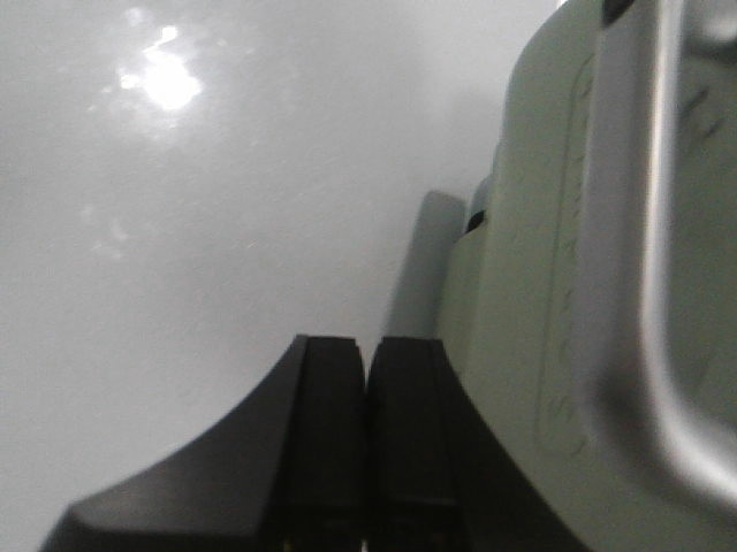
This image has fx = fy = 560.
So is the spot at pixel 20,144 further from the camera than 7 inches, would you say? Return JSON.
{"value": true}
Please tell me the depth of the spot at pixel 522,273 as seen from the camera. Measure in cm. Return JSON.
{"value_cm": 24.1}
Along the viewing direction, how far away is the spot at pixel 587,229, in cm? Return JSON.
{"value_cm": 14.9}
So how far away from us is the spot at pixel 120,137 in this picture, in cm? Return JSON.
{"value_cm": 30.0}
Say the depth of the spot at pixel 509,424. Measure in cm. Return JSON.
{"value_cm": 22.1}
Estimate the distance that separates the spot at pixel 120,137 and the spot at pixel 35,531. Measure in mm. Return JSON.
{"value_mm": 191}
